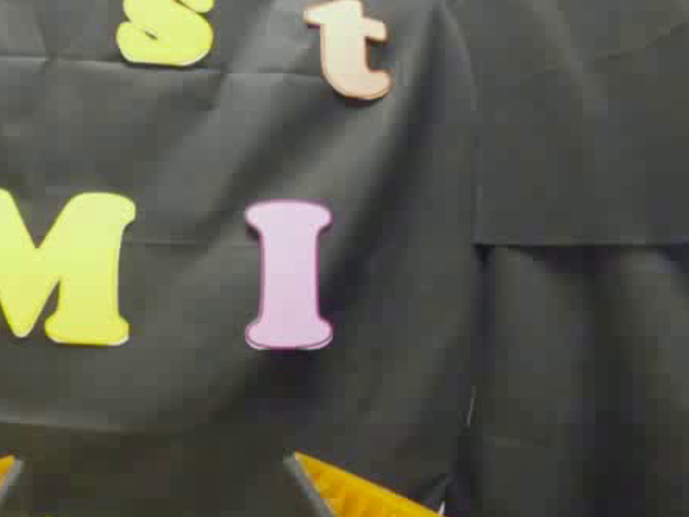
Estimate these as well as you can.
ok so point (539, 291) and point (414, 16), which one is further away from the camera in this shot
point (414, 16)
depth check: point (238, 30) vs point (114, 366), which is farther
point (238, 30)
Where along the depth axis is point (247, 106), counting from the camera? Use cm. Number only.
93.2
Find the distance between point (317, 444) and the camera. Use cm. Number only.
95.9
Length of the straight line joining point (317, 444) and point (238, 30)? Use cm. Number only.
97.3
